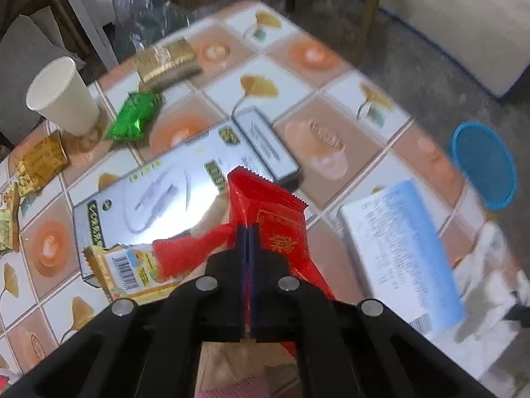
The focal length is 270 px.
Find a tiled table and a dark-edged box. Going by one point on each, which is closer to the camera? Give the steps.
Tiled table: at (334, 94), depth ≈ 28.0 cm
Dark-edged box: at (269, 146), depth ≈ 23.0 cm
Comparison: 23.0 < 28.0
Answer: dark-edged box
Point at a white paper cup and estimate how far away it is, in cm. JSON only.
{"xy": [62, 98], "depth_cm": 22.3}
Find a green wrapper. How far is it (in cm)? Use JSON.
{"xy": [134, 116], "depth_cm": 26.2}
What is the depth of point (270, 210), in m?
0.137
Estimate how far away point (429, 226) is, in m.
0.171
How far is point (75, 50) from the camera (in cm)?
107.7
